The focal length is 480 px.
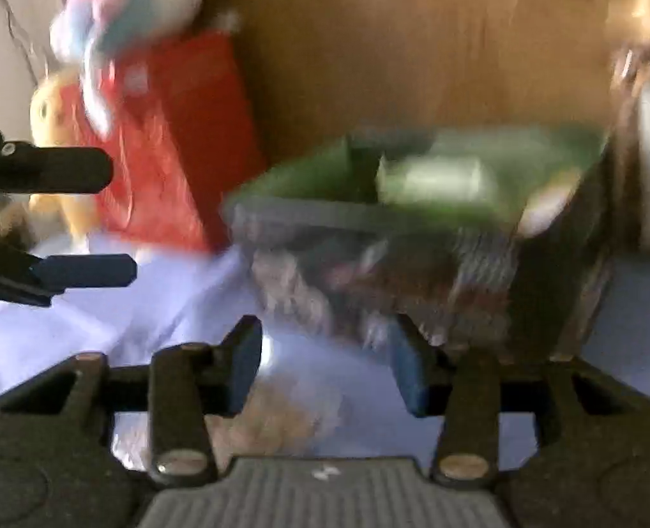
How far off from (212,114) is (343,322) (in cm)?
25.8

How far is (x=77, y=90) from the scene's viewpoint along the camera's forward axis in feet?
1.440

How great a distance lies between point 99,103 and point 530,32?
356mm

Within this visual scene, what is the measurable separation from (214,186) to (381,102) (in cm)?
17.0

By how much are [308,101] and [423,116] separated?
11.8 cm

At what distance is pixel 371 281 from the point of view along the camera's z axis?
0.719ft

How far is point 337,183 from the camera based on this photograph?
345 mm

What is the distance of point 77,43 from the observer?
35.5 centimetres

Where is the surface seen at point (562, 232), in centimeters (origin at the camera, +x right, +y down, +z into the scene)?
(8.7, -1.0, 15.9)

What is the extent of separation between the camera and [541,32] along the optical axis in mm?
292

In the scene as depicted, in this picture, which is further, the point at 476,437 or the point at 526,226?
the point at 526,226

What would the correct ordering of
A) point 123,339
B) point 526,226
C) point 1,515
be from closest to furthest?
1. point 1,515
2. point 526,226
3. point 123,339

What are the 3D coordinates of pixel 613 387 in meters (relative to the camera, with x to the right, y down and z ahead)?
(0.052, 0.024, 0.072)

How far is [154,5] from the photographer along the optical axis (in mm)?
348

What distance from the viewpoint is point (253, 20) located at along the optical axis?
16.51 inches

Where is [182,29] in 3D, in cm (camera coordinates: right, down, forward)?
(-13.5, -21.8, 39.3)

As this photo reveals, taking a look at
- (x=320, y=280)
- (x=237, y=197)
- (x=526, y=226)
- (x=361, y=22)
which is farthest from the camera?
(x=361, y=22)

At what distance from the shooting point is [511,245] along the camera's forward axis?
158 millimetres

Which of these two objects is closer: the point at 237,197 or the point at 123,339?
the point at 237,197

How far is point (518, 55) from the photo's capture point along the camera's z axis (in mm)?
312

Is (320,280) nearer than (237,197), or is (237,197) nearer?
(320,280)

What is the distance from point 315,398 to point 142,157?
0.302 metres

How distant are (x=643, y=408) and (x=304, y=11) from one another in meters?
0.415
